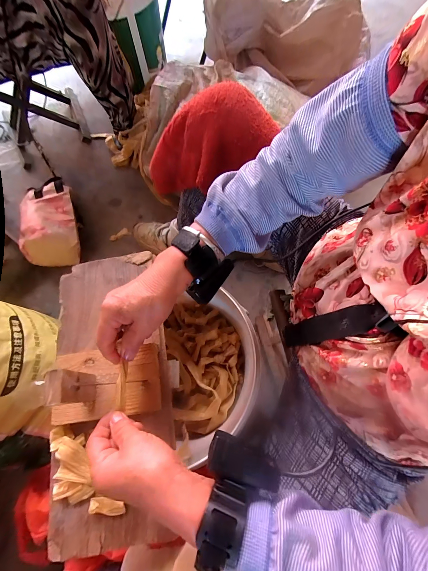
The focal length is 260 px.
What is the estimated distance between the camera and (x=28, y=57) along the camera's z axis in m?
0.682

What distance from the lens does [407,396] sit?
21.1 centimetres

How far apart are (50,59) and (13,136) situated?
502mm

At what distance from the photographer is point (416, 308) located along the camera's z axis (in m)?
0.194

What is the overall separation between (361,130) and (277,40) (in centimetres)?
82.3

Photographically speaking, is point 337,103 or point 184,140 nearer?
point 337,103

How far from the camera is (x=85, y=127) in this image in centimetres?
108.7

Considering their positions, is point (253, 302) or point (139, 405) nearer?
point (139, 405)

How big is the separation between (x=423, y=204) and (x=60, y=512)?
19.99 inches

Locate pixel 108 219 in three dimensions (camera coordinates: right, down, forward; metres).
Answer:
(-0.354, -0.220, 0.877)

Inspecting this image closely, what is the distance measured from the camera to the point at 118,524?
32.2 centimetres

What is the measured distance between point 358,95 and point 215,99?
0.236 meters

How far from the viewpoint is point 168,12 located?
58.39 inches

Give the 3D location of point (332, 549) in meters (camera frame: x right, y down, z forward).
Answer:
(0.095, 0.213, 0.210)

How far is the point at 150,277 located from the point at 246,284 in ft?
1.580

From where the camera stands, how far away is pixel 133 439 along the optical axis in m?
0.261

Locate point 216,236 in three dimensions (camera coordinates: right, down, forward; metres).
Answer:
(0.003, -0.056, 0.299)

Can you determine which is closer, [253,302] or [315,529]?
[315,529]

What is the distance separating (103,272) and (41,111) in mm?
904

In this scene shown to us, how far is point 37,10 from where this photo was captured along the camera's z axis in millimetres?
604

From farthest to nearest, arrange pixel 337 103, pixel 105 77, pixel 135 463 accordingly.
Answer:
1. pixel 105 77
2. pixel 135 463
3. pixel 337 103

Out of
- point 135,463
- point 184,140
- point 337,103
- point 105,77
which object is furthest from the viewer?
point 105,77

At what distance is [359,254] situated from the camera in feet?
0.827
